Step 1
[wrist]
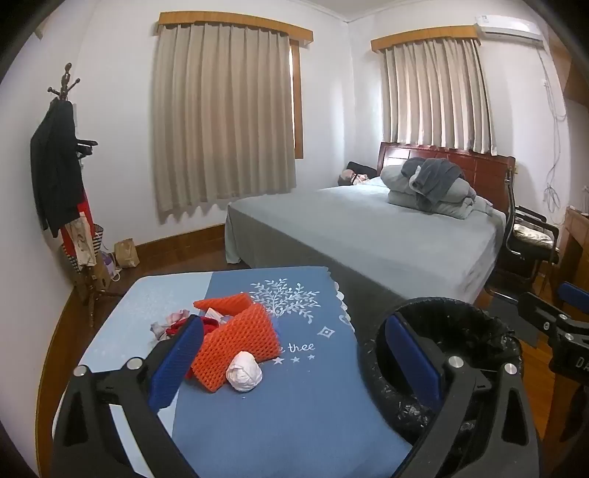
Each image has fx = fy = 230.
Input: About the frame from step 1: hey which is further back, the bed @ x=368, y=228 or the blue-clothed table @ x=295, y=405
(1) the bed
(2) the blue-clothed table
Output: (1)
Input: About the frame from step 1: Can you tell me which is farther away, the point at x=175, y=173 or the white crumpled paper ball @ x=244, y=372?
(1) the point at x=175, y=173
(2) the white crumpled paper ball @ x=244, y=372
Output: (1)
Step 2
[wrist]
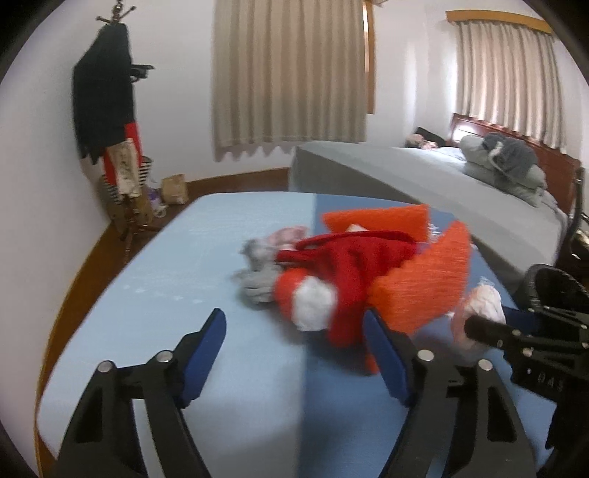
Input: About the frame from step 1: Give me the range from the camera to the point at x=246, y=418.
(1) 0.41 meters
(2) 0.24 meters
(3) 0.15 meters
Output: (2)
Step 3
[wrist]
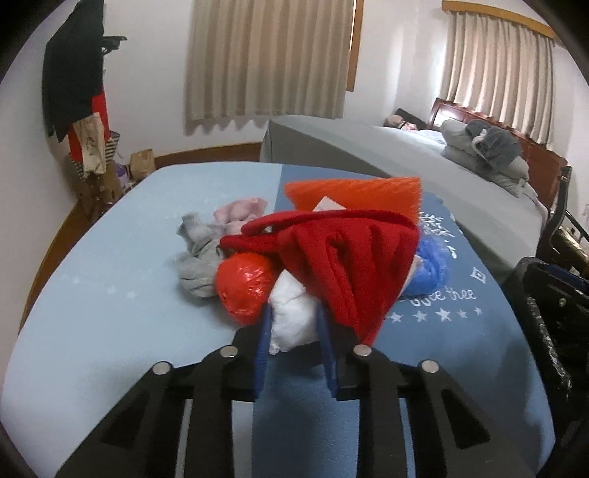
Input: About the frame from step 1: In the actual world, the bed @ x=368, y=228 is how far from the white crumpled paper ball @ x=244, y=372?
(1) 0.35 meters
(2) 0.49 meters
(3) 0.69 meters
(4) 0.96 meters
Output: (4)
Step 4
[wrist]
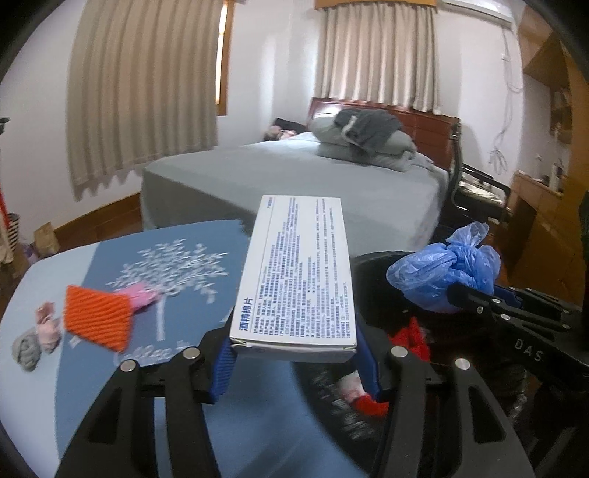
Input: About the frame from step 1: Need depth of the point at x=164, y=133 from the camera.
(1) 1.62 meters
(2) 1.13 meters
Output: (1)
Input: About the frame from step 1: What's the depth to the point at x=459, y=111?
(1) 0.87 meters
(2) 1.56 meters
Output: (2)
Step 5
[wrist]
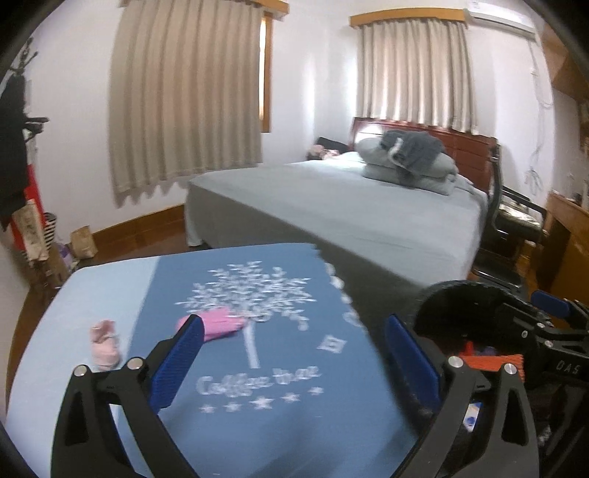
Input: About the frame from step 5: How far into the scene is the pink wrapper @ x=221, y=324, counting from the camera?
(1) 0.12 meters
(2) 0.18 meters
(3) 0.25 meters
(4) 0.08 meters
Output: (3)
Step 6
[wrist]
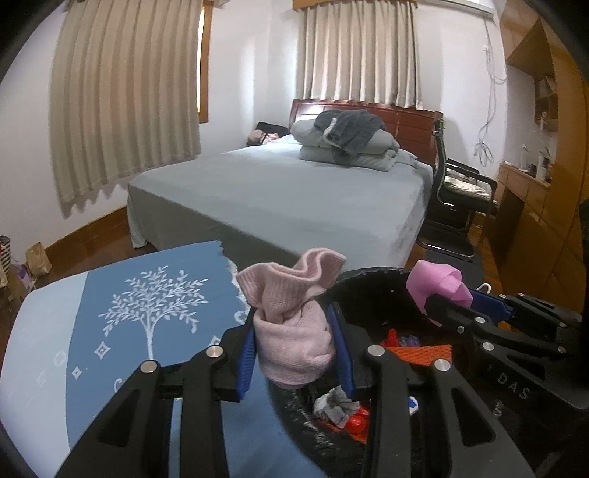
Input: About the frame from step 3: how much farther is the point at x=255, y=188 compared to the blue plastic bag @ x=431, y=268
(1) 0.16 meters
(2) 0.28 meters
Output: (1)
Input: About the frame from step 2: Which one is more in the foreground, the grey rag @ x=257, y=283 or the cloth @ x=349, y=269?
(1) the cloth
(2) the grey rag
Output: (1)
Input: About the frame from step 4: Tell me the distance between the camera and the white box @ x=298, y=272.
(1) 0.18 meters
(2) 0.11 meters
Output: (2)
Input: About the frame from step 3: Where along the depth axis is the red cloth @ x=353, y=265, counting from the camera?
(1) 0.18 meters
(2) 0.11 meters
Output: (2)
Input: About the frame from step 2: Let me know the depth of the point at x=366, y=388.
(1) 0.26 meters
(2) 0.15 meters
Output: (2)
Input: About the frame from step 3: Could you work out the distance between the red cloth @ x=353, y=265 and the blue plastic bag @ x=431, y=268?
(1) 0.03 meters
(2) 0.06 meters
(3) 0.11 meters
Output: (3)
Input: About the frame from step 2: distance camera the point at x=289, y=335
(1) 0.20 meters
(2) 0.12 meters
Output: (1)
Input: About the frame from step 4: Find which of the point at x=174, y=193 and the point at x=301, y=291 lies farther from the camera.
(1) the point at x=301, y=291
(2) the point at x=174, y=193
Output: (2)
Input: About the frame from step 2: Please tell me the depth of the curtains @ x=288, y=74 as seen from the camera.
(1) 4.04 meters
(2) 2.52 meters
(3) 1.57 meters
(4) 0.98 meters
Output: (3)
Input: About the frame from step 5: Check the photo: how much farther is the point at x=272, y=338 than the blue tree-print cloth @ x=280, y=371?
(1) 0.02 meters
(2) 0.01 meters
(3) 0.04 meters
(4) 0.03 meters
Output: (3)
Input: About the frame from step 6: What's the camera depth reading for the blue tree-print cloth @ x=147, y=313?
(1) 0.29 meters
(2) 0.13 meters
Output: (1)
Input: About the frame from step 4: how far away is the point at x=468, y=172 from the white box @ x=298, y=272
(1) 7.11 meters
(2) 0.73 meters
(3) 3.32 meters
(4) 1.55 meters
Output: (4)
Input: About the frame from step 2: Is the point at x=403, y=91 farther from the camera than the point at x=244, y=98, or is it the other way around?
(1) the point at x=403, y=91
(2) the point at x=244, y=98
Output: (1)
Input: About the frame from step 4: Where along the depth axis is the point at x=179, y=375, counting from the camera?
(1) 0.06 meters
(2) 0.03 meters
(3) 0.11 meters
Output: (1)
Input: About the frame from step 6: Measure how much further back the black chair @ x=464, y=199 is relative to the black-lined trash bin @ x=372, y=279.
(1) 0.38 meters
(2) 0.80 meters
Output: (2)
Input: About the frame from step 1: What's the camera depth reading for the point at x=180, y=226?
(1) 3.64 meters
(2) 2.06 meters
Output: (2)
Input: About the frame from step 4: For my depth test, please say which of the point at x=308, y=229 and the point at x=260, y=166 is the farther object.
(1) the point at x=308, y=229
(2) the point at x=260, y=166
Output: (2)
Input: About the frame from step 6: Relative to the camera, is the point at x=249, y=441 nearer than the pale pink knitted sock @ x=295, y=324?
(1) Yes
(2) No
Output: (2)
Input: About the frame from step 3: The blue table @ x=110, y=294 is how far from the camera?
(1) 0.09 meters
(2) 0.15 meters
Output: (2)
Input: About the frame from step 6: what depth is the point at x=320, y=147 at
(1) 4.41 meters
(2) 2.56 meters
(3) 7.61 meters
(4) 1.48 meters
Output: (4)
